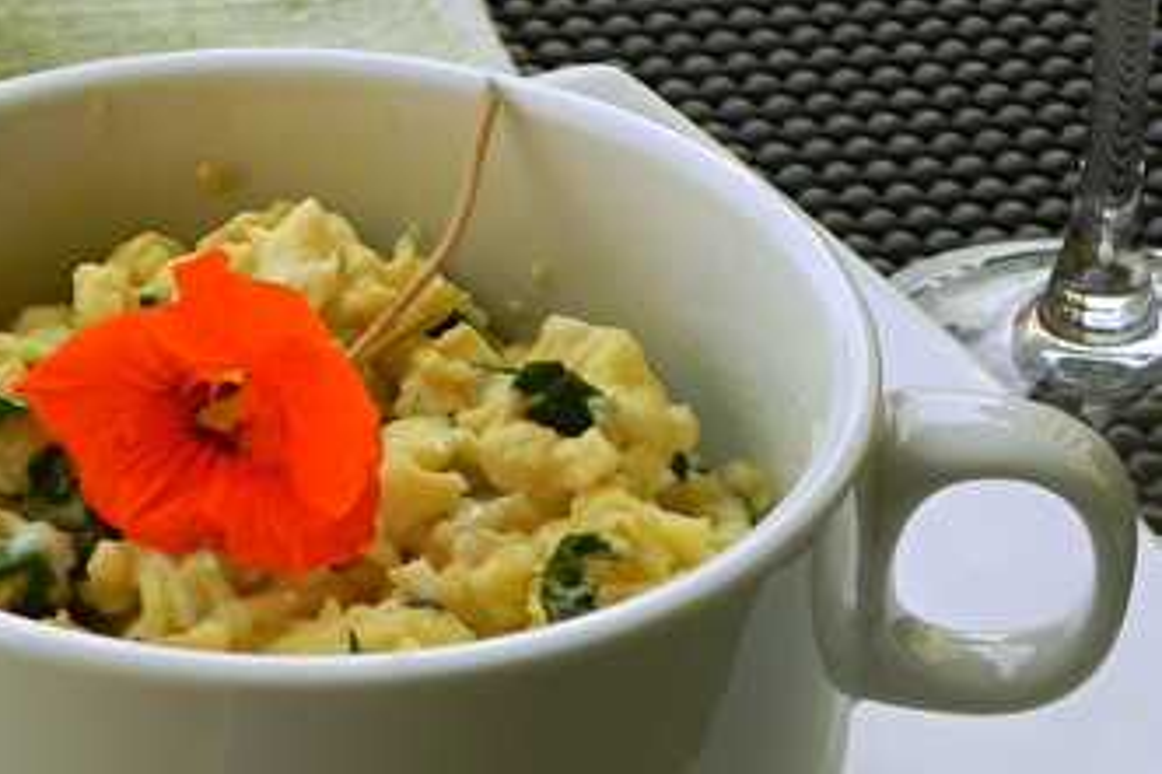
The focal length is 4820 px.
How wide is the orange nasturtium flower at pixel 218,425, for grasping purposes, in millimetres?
33 millimetres

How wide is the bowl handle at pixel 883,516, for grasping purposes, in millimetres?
28 millimetres

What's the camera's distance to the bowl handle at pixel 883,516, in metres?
0.460 metres

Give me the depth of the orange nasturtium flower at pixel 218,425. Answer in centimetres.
46.2 centimetres

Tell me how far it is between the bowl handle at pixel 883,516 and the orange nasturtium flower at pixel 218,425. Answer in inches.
2.5 inches

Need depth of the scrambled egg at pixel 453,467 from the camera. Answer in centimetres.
46.7 centimetres

